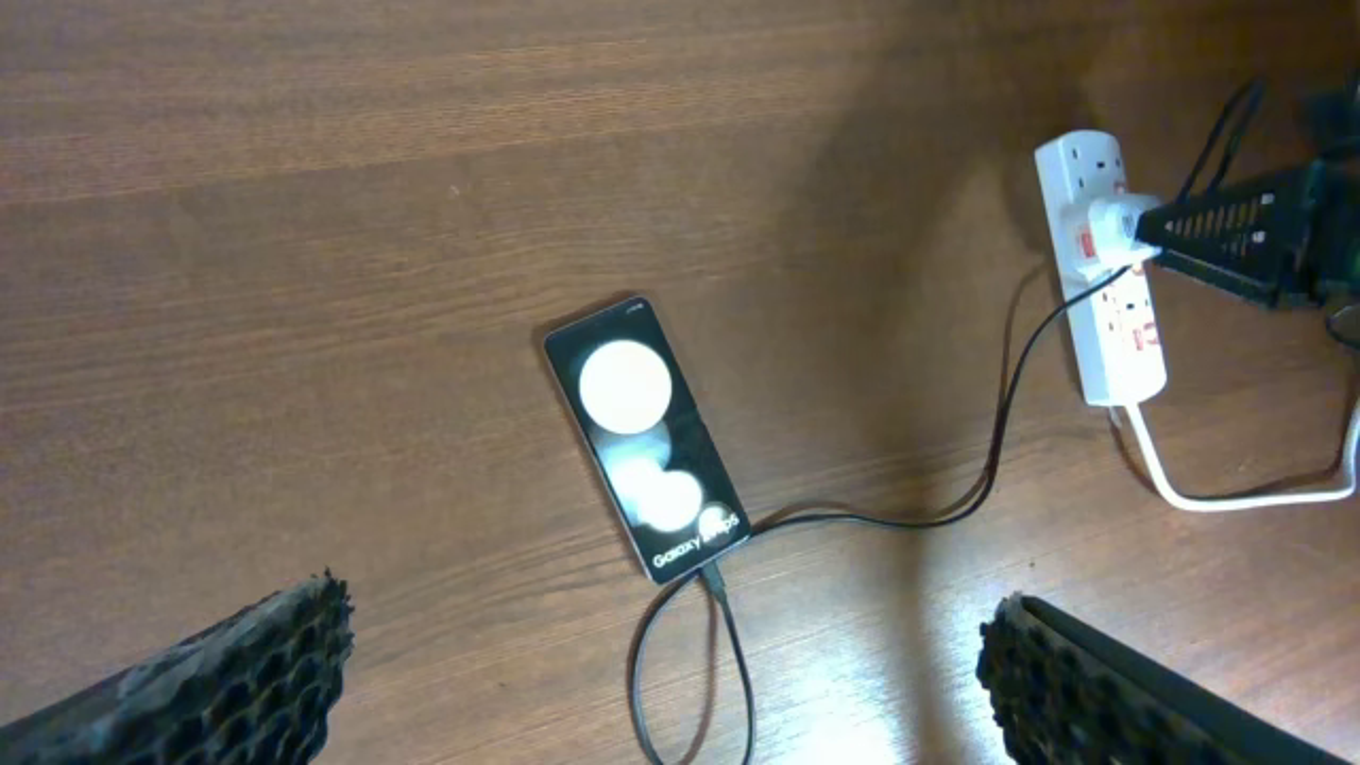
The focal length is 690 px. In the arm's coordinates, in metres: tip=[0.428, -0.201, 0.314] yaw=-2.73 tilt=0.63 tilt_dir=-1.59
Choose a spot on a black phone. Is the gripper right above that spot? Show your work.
Black phone: at (625, 392)
Spot straight below the gripper: (515, 496)
Error right in the picture ≈ 0.062 m
Error up in the picture ≈ 0.062 m
Picture right, in the arm's axes = (cos(yaw), sin(yaw)) = (cos(-2.73), sin(-2.73)) = (-0.916, -0.400)
Picture up, in the arm's axes = (-sin(yaw), cos(yaw)) = (0.400, -0.916)
Move = error right × picture right + error up × picture up = 0.062 × (-0.916, -0.400) + 0.062 × (0.400, -0.916) = (-0.032, -0.082) m
Target = tip + move = (0.428, -0.201) + (-0.032, -0.082) = (0.396, -0.283) m
Length of the move = √((-0.032)² + (-0.082)²) = 0.088 m
Lined up (within 0.02 m)? 0.088 ≥ 0.02, so no
